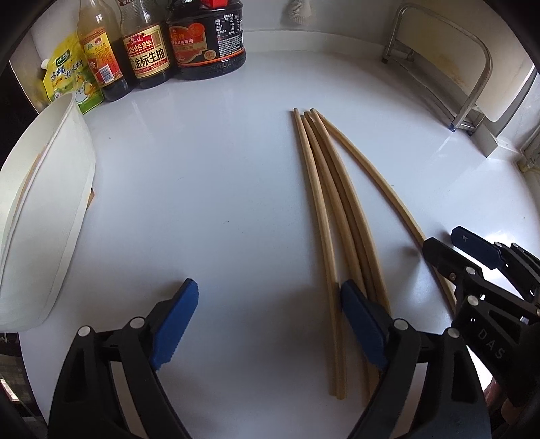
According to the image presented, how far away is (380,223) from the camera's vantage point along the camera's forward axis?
0.449 ft

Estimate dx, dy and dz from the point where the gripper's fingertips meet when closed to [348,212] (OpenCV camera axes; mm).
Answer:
(55, -44, 4)

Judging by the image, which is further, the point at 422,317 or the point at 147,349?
the point at 422,317

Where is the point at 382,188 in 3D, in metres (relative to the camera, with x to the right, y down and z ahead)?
(0.092, -0.030, 0.148)

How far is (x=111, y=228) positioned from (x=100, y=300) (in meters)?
0.059

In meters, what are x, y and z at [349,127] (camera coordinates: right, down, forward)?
(0.079, -0.096, 0.175)

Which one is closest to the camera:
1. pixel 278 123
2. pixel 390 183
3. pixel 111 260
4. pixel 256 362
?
pixel 256 362

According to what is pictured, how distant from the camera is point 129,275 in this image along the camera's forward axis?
120 millimetres

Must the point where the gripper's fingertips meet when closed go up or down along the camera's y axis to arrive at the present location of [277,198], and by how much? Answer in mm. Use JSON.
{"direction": "up", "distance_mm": 54}

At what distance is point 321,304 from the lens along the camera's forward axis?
0.116 metres

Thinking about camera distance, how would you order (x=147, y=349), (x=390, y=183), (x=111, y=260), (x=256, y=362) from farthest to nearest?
(x=390, y=183) → (x=111, y=260) → (x=256, y=362) → (x=147, y=349)

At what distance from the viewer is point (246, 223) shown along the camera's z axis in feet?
0.444

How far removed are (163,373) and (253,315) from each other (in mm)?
76

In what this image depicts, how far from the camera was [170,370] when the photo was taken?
0.316 feet

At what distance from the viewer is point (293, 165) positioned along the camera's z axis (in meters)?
0.154

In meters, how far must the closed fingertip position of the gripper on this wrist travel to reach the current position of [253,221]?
0.040

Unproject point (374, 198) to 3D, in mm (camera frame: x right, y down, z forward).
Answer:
(81, -22, 145)

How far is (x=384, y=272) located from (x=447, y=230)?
0.287 feet

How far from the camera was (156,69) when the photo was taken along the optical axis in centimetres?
19.4

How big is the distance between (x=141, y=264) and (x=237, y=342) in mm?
83

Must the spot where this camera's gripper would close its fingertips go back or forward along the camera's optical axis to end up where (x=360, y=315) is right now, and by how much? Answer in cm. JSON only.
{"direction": "back", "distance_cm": 4.4}

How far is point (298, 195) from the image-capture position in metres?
0.144

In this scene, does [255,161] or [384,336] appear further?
[255,161]

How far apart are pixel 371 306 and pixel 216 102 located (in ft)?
0.752

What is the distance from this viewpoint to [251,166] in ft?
0.504

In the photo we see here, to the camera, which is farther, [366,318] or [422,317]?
[422,317]

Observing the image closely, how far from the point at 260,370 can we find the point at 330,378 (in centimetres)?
4.3
